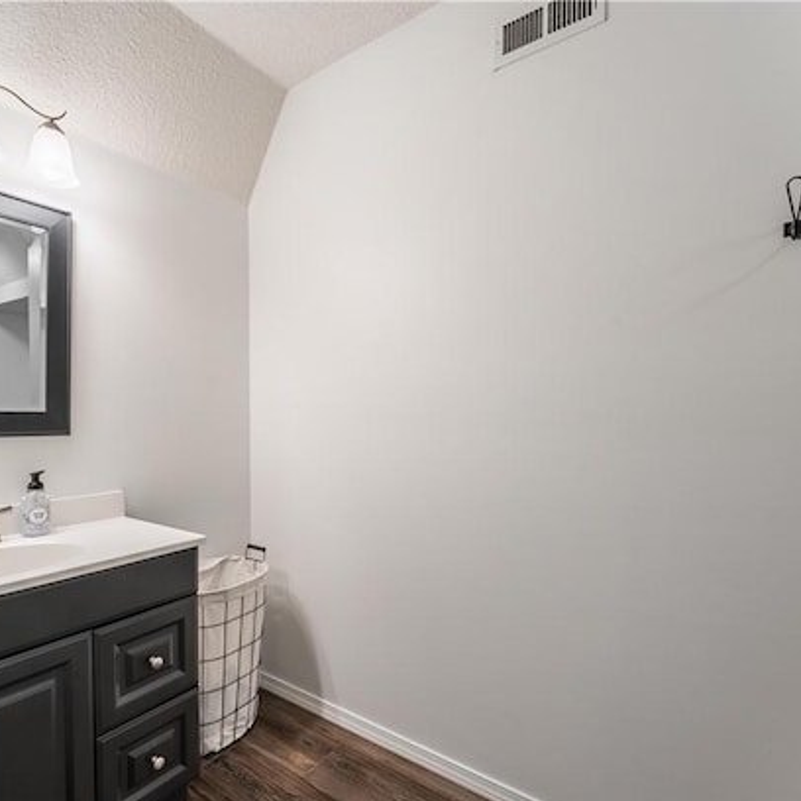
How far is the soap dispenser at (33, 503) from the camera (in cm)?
152.6
